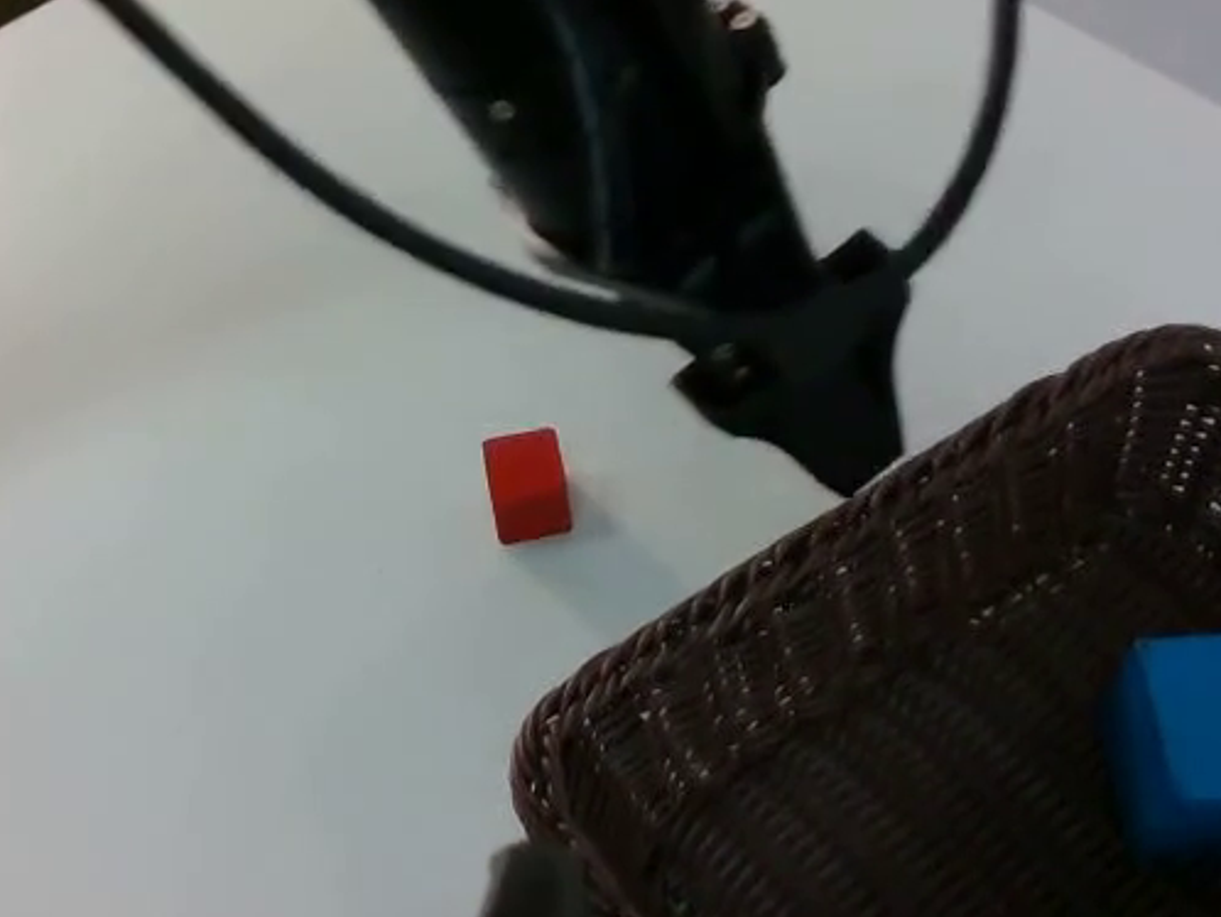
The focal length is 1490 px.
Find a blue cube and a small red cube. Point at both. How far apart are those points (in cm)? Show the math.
Blue cube: at (1187, 749), depth ~ 42.2 cm
Small red cube: at (528, 484), depth ~ 54.2 cm
Gap across the image ~ 19.7 cm
Depth gap = 54.2 - 42.2 = 12.0 cm
Total distance = sqrt(gap across the image**2 + depth gap**2) = sqrt(19.7**2 + 12.0**2) = 23.1 cm
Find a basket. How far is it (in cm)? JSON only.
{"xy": [800, 724], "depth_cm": 49.5}
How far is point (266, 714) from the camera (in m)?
0.537
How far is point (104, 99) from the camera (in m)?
0.748
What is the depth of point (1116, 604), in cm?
50.8
